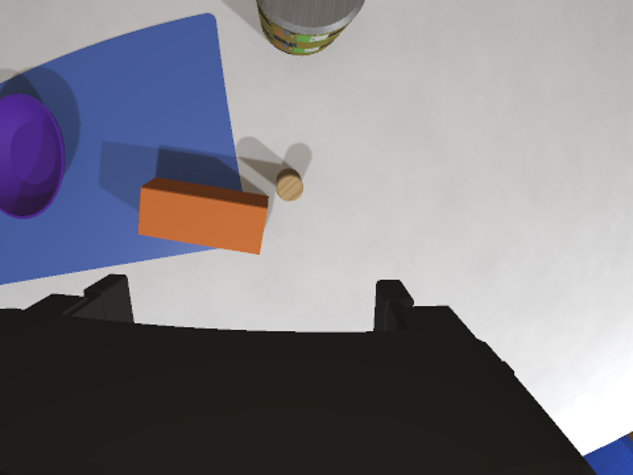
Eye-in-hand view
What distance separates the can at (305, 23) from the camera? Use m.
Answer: 0.21m
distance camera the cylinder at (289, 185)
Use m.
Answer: 0.32m
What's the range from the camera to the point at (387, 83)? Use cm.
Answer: 33cm
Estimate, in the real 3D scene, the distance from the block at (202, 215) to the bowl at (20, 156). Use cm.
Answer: 23cm
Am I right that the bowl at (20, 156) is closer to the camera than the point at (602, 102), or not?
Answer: yes
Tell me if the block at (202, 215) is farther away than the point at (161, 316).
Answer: no
